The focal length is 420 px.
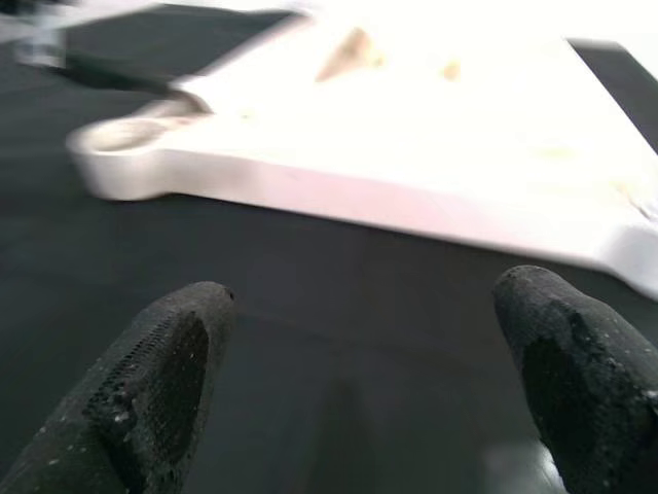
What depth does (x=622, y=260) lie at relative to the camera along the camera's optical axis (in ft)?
0.702

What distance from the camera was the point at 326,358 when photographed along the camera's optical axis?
187mm

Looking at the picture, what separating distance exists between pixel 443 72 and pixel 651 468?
0.421 meters

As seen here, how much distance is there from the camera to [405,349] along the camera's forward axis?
0.627 ft

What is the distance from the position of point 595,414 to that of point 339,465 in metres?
0.108

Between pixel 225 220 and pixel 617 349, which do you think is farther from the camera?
pixel 225 220

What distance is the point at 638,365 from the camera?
0.060 metres

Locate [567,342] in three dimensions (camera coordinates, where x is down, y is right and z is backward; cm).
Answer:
(1.7, 4.1, -7.1)

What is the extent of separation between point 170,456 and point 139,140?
0.265m

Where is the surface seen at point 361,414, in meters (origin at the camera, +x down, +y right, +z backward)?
(0.069, 0.014, -0.168)

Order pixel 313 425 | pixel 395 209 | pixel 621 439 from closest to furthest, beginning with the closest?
pixel 621 439 → pixel 313 425 → pixel 395 209

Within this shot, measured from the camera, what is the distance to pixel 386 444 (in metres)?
0.159

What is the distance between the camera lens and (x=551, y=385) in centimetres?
7.5

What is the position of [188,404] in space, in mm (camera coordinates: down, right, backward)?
(30, -26, -76)

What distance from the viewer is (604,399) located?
0.062 metres

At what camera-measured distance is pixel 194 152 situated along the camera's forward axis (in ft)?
0.870

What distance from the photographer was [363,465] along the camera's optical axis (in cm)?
15.1

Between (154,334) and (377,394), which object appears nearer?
(154,334)

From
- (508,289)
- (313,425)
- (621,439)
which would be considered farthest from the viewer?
(313,425)

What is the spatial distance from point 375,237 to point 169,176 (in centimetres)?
14.3

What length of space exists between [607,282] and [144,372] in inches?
9.42

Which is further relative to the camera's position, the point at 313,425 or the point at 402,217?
the point at 402,217

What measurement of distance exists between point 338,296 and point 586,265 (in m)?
0.140
